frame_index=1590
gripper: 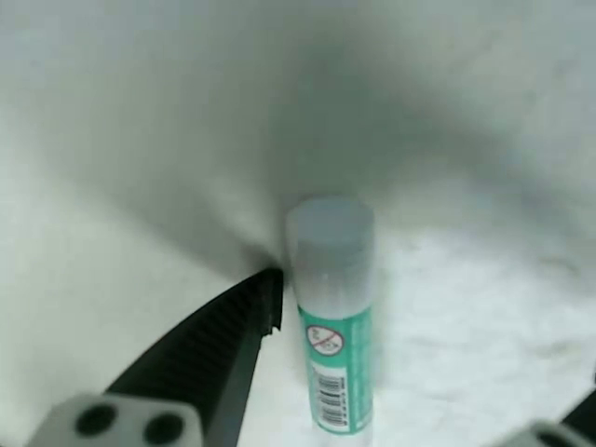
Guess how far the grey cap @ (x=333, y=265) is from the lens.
10.1 centimetres.
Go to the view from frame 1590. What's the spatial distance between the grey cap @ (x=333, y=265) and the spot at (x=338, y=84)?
4.1 centimetres.
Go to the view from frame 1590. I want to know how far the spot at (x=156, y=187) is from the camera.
10.8 centimetres.
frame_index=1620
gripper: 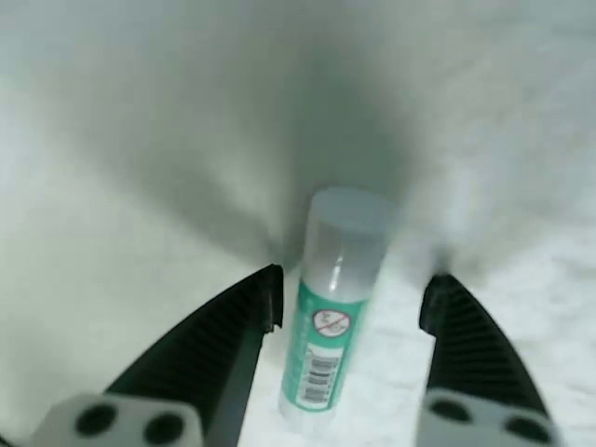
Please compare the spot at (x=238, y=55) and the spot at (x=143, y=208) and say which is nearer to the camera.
The spot at (x=238, y=55).
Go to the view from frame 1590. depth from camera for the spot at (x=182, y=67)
9.0 centimetres.
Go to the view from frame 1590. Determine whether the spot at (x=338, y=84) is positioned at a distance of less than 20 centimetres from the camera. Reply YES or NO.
YES.
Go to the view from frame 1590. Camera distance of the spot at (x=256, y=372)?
14.3 centimetres.
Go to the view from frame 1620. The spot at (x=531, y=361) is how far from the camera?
13.0 centimetres.
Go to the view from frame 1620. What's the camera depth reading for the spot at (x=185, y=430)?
7.4 centimetres.
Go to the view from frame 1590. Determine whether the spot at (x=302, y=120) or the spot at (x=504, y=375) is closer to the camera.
The spot at (x=302, y=120).
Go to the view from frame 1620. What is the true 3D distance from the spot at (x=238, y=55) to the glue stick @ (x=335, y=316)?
6.8 centimetres.
